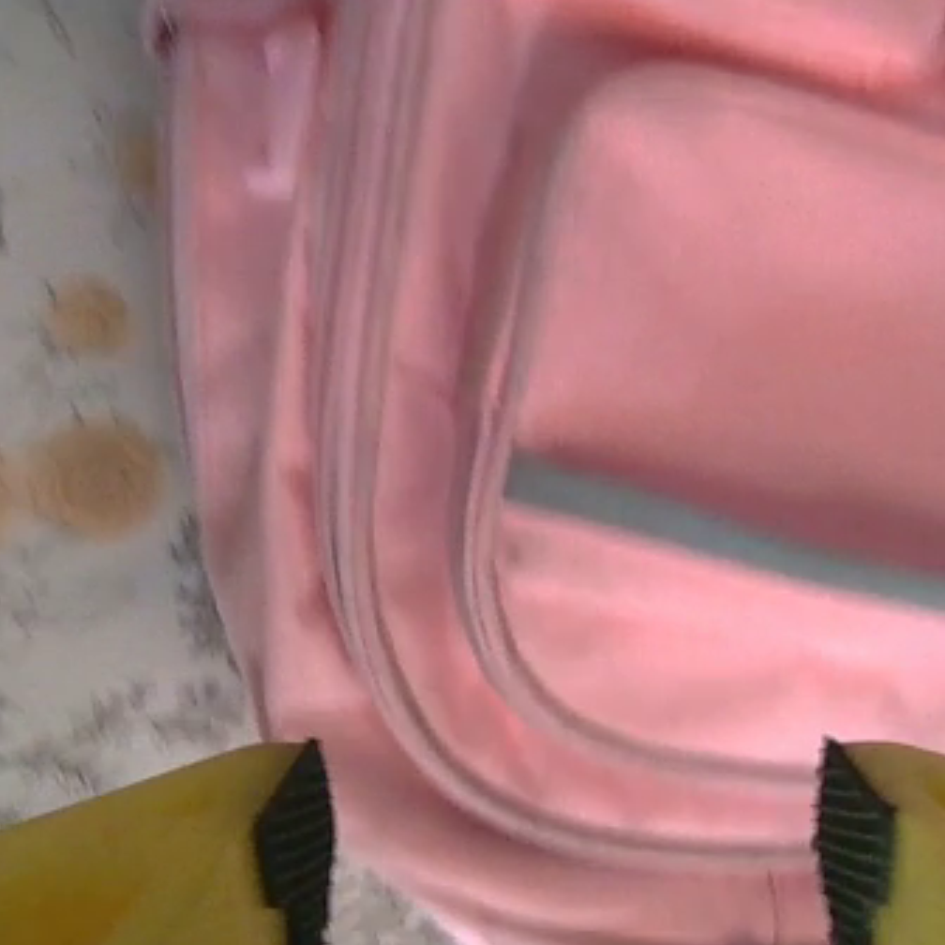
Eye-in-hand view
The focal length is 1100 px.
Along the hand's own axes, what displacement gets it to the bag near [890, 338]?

Shift 70 millimetres to the right, 22 millimetres down and 152 millimetres forward.

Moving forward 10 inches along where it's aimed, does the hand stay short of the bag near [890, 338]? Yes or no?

No

